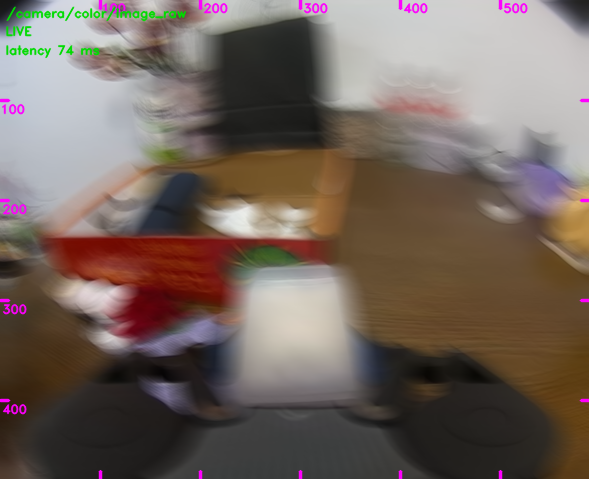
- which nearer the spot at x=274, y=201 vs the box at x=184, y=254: box at x=184, y=254
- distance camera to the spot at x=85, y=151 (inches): 32.0
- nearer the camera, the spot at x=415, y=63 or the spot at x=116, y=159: spot at x=415, y=63
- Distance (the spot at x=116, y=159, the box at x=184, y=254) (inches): 37.1
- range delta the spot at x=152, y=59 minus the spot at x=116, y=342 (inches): 11.0
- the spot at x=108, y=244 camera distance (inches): 7.9
